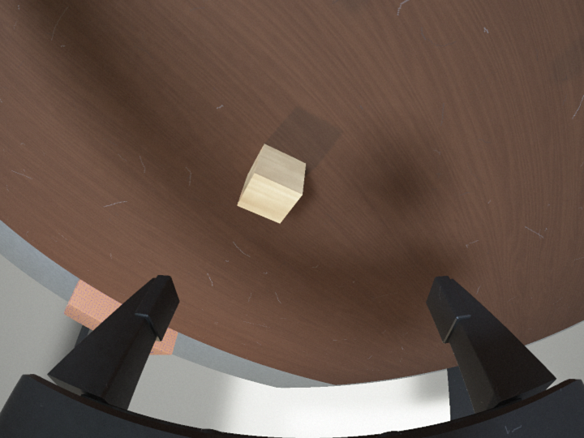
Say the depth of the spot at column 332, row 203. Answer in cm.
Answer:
18.4 cm
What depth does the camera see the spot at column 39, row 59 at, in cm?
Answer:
10.8 cm
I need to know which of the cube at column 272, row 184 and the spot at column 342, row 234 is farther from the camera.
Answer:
the spot at column 342, row 234
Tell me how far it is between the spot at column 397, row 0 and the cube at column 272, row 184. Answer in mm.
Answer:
108 mm
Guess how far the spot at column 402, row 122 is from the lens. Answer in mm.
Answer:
133 mm
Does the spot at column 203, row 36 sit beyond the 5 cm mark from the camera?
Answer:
yes
